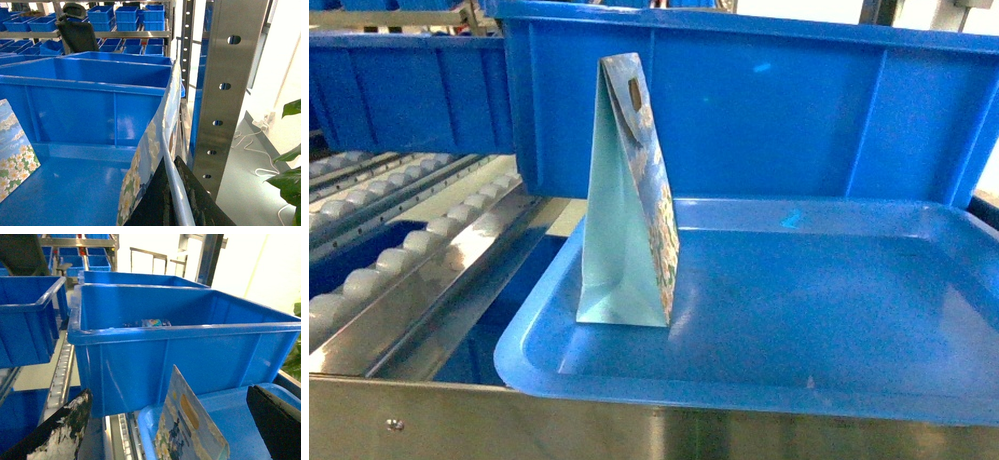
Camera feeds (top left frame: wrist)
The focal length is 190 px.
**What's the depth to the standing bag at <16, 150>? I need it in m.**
The standing bag at <16, 150> sits about 0.360 m away.

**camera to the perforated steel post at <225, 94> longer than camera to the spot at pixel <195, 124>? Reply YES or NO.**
NO

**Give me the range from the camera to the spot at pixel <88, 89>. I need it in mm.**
It's roughly 386 mm from the lens.

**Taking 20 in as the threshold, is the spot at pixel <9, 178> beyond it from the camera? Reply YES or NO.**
NO

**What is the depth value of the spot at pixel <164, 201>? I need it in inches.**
It's roughly 2.6 in from the lens.

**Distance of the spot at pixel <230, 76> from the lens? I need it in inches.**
8.1 in from the camera.

